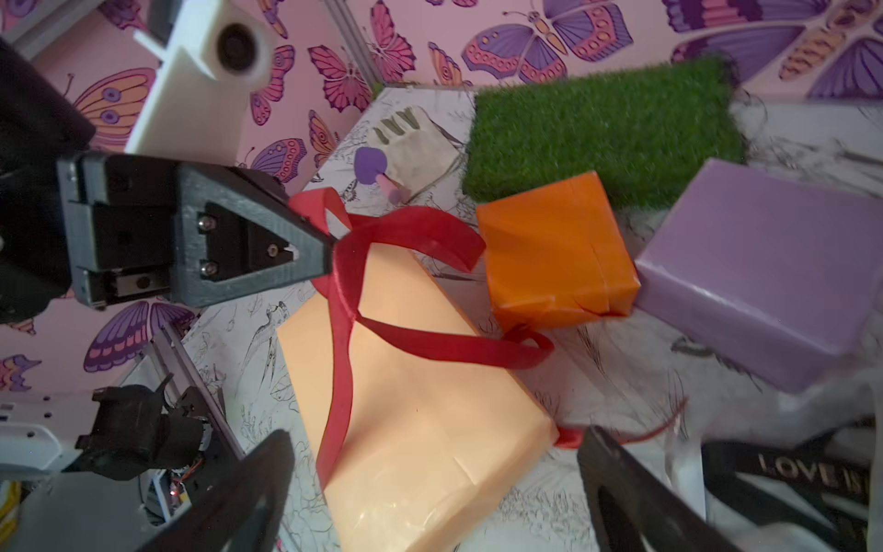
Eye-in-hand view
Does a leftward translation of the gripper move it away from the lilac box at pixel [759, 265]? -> Yes.
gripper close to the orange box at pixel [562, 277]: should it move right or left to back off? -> Left.
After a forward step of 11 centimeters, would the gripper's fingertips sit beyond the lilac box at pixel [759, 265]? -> No.
